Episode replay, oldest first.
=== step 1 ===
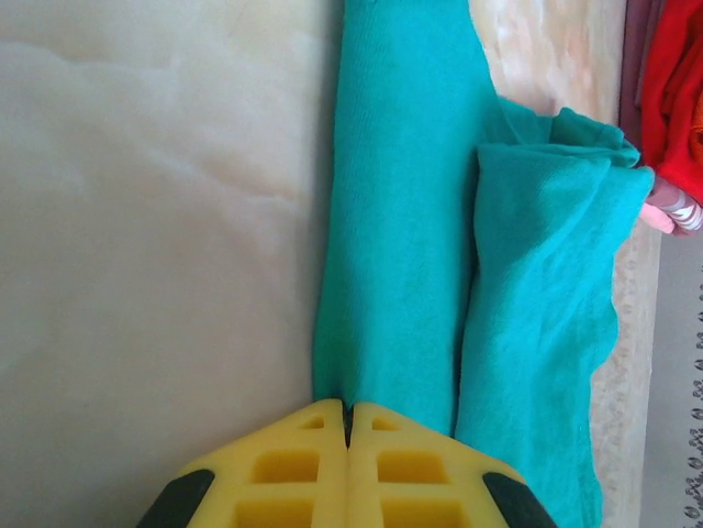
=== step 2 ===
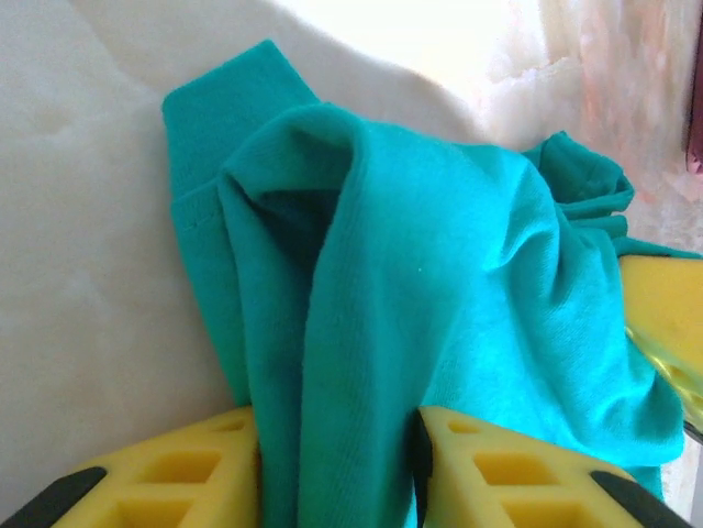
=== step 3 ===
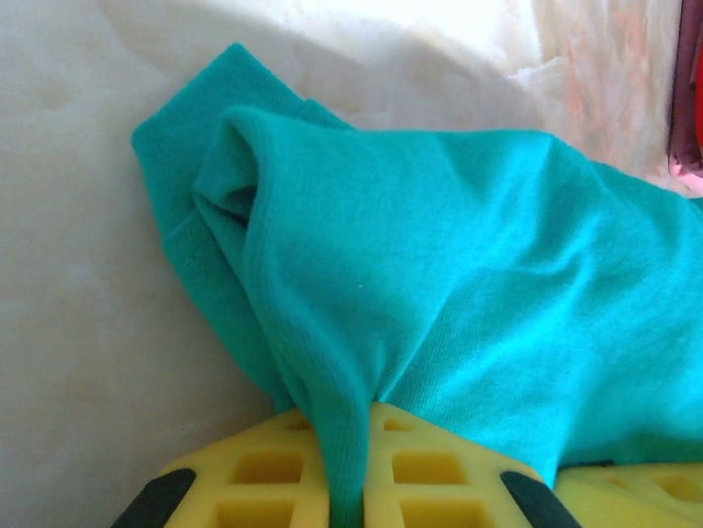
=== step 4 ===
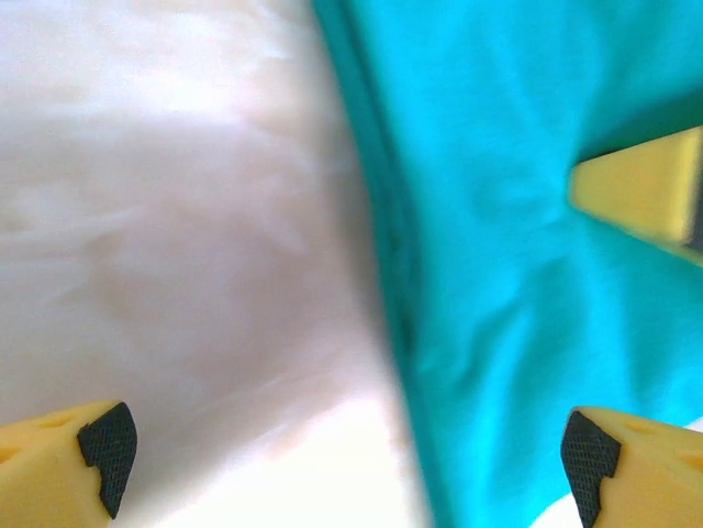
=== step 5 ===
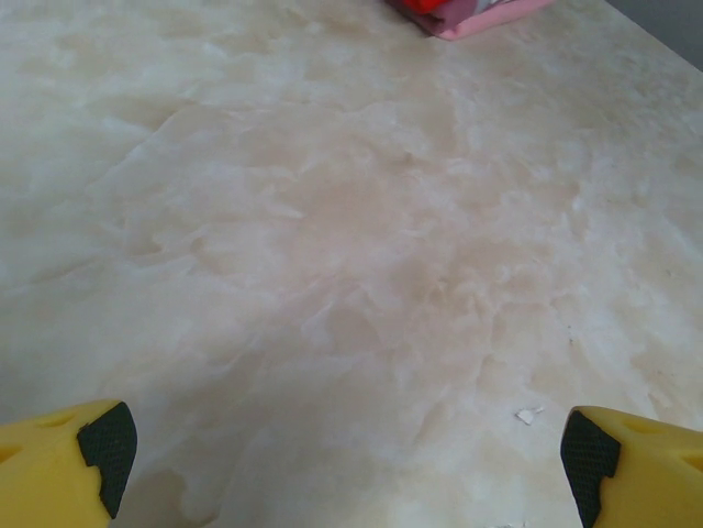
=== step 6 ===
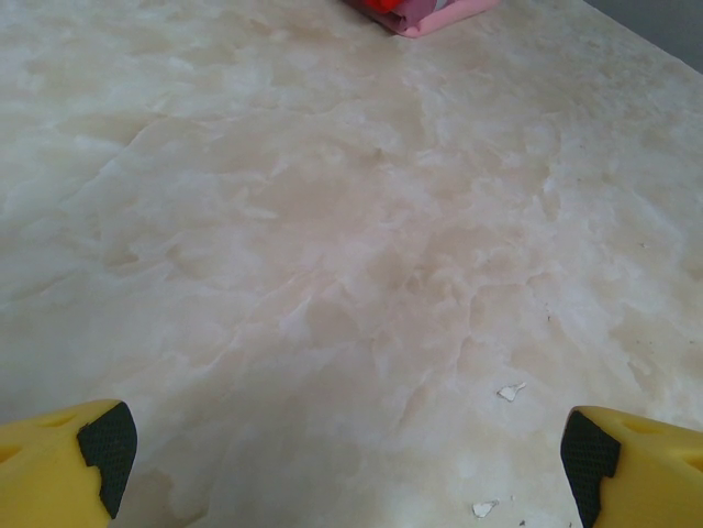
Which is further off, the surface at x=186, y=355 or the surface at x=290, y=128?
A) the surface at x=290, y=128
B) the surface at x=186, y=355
A) the surface at x=290, y=128
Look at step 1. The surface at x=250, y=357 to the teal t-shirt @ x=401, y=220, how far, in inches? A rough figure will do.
2 inches
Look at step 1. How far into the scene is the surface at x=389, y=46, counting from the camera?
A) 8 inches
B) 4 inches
B) 4 inches
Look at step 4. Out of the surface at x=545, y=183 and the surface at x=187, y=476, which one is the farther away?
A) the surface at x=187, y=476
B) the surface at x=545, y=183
B) the surface at x=545, y=183
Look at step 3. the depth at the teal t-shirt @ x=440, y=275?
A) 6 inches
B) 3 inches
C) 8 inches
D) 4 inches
D) 4 inches
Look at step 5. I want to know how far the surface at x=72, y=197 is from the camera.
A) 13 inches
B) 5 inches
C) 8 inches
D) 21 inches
C) 8 inches
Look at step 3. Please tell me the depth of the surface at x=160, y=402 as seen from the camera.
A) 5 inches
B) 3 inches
B) 3 inches
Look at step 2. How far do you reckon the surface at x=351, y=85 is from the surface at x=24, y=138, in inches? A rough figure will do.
3 inches
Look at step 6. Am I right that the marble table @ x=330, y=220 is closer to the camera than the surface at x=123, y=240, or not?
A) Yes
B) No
B) No
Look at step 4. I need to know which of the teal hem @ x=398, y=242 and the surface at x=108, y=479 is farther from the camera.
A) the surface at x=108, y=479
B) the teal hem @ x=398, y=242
B) the teal hem @ x=398, y=242
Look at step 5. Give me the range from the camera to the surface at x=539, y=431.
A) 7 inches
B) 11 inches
A) 7 inches
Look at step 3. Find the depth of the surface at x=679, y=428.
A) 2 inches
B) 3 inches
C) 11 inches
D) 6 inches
D) 6 inches
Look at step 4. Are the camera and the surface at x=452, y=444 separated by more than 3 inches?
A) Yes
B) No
A) Yes
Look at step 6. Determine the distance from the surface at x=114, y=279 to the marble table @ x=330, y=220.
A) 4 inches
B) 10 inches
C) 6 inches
A) 4 inches
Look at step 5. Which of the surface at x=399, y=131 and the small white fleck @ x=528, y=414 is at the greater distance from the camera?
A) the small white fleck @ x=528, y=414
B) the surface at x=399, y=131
B) the surface at x=399, y=131
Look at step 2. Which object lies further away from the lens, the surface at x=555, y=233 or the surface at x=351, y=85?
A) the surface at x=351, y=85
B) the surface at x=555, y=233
B) the surface at x=555, y=233
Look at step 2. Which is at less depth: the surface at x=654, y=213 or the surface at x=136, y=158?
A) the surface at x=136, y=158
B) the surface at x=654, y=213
A) the surface at x=136, y=158
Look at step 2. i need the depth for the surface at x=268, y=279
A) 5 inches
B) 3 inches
B) 3 inches
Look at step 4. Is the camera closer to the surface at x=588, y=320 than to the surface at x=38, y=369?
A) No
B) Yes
A) No
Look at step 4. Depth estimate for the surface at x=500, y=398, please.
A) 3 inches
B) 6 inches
B) 6 inches
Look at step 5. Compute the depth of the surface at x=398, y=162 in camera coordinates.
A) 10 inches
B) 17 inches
A) 10 inches
